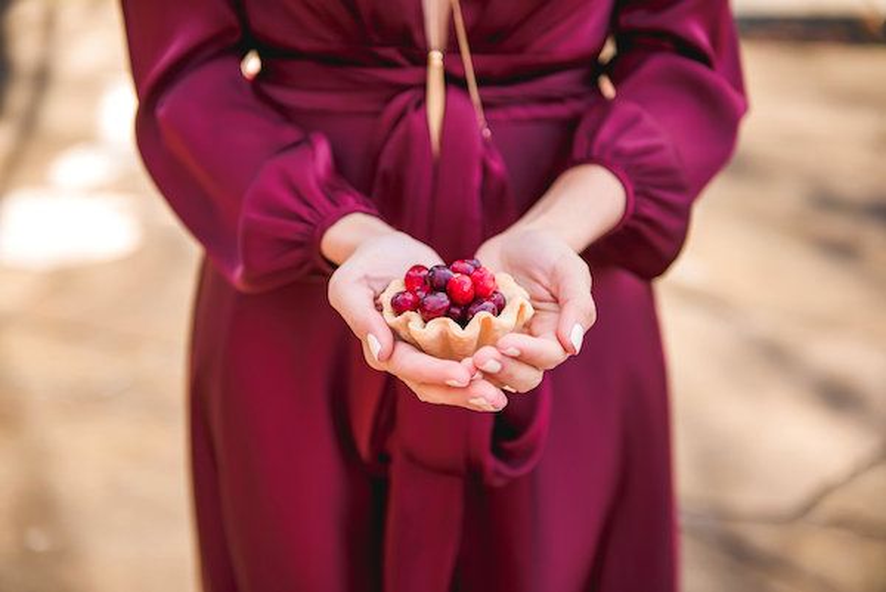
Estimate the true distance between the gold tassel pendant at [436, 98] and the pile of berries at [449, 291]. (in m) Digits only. 0.184
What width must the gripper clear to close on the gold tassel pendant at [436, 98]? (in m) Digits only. 0.012
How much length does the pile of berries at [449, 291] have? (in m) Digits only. 0.058
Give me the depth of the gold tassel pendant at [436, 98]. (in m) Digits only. 1.248
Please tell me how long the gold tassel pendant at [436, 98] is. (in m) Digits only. 0.066
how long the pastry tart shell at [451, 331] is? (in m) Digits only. 0.077
